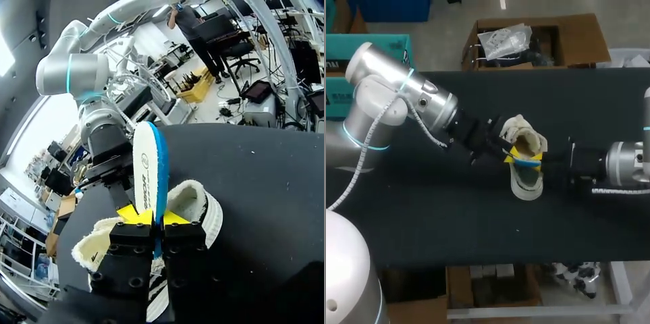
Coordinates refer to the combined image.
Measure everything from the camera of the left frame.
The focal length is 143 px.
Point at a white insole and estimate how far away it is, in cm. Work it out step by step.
Location: (145, 169)
Edges: (149, 121), (153, 213)
Size in the image = sqrt((153 - 149)^2 + (213 - 121)^2) = 92 px
Real size ≈ 7.0 cm
Depth = focal length * real size / size in the image = 143 * 7.0 / 92 = 10.9 cm
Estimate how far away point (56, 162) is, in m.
3.654
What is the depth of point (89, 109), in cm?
25.8
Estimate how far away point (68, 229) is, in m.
0.445
